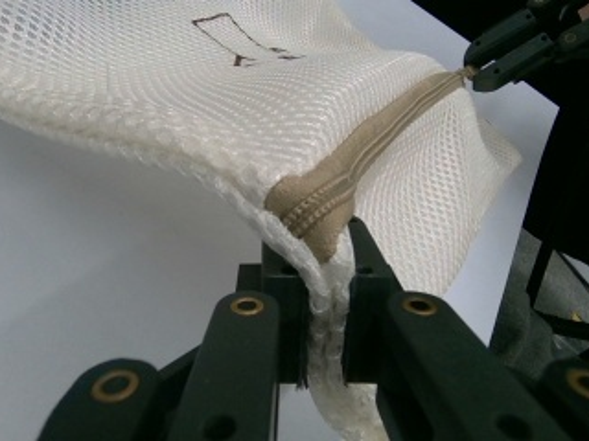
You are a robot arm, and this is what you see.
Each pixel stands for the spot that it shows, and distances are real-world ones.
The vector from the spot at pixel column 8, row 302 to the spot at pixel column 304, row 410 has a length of 88 mm.
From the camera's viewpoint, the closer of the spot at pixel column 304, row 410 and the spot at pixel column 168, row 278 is the spot at pixel column 304, row 410.
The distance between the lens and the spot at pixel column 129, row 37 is 184 mm.
